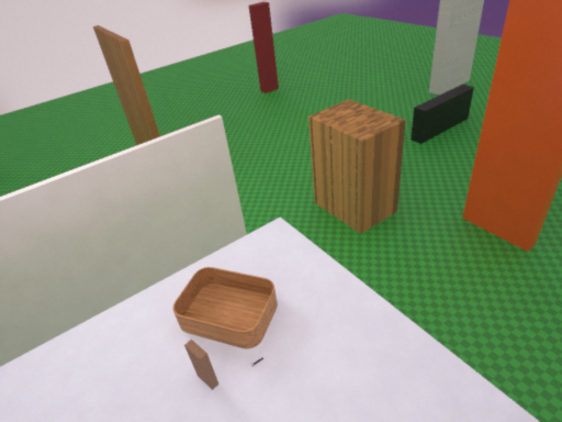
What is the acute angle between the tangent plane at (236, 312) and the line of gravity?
90°
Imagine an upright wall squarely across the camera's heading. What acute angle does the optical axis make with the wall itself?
53°
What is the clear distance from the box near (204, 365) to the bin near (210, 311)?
7.0 centimeters
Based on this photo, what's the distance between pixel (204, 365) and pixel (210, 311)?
21.3 centimeters
